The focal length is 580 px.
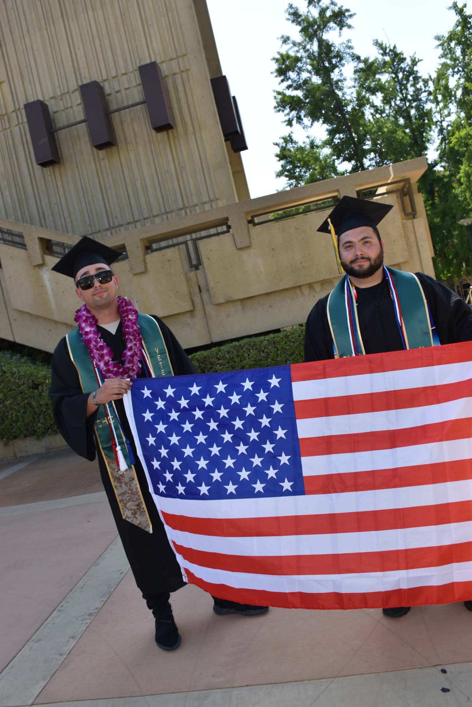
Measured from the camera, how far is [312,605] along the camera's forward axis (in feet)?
9.13

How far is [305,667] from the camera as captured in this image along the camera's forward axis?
273 centimetres

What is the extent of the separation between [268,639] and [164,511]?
2.81ft

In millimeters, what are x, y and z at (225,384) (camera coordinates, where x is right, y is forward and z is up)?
(-56, 3008, -162)

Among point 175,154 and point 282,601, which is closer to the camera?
point 282,601

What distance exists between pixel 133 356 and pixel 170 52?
10266 mm

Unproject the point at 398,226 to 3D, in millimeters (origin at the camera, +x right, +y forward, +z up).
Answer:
(2477, 8820, 1944)

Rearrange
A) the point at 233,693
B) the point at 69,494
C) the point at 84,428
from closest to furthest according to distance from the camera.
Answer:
the point at 233,693 < the point at 84,428 < the point at 69,494

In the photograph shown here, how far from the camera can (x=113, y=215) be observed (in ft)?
39.8

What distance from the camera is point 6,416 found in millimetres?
8641

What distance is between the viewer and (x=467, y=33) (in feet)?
74.2

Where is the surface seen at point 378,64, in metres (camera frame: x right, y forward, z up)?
(6.11, 24.81, 12.41)

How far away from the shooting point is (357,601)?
2.71 m

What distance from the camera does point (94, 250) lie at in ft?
11.5

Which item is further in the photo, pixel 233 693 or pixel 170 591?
pixel 170 591

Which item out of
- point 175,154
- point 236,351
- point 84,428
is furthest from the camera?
point 175,154

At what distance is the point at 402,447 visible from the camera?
2730 millimetres

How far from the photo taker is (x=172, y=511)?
3107mm

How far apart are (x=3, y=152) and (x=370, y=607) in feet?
41.1

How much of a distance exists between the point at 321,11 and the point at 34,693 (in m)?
28.2

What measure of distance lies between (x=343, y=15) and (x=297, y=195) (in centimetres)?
2054

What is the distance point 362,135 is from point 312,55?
14.5 ft

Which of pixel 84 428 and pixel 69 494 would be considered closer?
pixel 84 428
